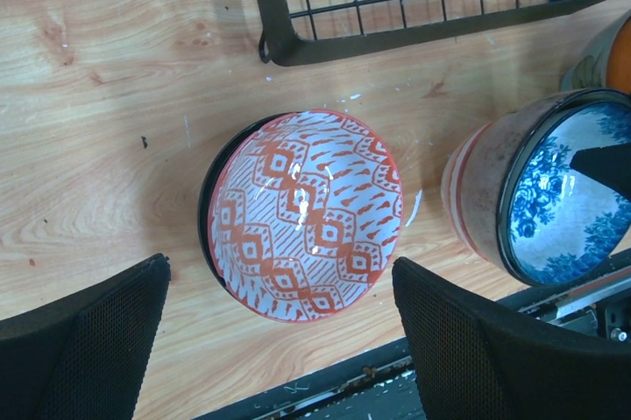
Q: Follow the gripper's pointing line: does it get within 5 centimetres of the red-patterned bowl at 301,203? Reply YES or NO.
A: NO
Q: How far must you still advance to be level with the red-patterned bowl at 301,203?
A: 8.5 centimetres
